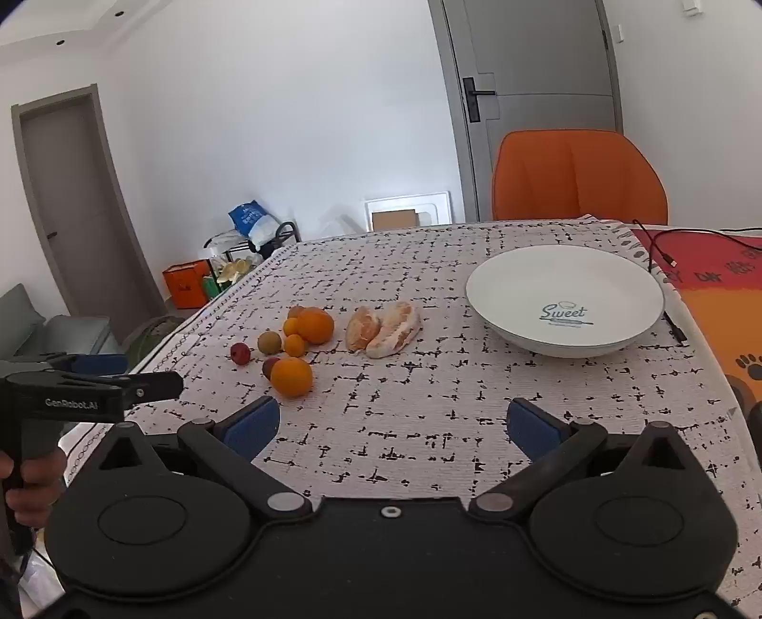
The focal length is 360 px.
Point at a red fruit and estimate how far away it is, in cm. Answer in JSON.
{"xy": [239, 351], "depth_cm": 36.8}
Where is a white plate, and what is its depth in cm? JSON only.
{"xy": [572, 302], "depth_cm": 35.1}
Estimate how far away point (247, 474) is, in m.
0.062
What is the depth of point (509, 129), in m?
1.514
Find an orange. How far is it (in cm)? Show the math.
Location: (289, 377)
Opposite edges: (291, 357), (291, 397)
Span in pixels = 397 - 357 = 40 px
Real span ≈ 3.6 cm
Distance = focal length * real span / span in pixels = 360 * 3.6 / 40 = 32.4 cm
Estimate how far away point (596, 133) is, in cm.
74.2
